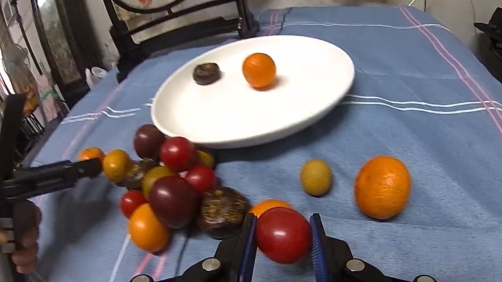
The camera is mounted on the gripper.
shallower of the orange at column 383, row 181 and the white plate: The orange
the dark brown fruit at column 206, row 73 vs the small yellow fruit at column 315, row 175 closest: The small yellow fruit
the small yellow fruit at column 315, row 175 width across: 24 millimetres
